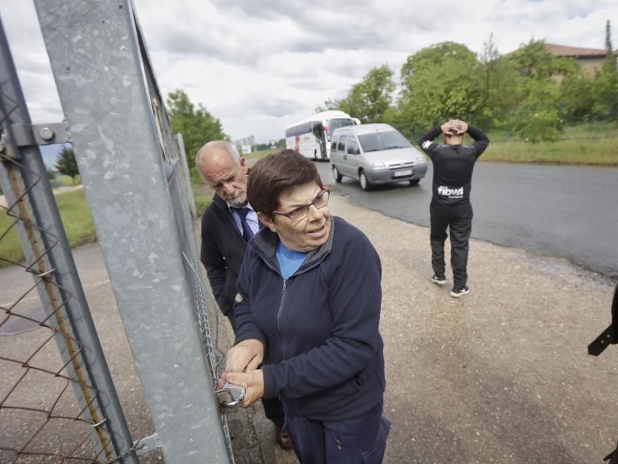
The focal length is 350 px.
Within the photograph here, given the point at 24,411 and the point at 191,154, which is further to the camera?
the point at 191,154

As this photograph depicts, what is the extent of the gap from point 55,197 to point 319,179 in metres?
0.84

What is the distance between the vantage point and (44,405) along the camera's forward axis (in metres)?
3.15

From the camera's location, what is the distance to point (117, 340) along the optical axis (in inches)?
158

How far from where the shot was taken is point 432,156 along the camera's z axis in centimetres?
405

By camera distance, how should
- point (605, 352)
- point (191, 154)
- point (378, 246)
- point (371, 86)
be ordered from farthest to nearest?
1. point (371, 86)
2. point (191, 154)
3. point (378, 246)
4. point (605, 352)

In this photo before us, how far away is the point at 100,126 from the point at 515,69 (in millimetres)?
37973

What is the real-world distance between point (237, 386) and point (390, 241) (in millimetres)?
5347

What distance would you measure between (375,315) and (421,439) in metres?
1.50

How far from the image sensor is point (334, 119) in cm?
2239

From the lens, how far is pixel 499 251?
5054 mm

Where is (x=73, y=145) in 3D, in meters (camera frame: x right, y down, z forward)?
(-0.46, -0.17, 0.71)

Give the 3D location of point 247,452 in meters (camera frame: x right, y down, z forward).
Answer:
(-0.40, 1.46, 2.37)

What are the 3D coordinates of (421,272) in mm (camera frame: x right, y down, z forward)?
(1526, 552, 4726)

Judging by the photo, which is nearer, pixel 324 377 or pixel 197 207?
pixel 324 377

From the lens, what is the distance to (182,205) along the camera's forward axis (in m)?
3.34

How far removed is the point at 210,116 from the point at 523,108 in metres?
16.1

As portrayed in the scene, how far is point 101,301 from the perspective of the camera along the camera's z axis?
5.06m

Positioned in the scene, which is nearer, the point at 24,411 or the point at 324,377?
the point at 324,377

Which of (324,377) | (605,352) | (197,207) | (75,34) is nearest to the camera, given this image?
(75,34)

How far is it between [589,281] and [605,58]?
80.5 feet

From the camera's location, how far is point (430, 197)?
9180 millimetres

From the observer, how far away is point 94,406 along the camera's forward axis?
1.09 m
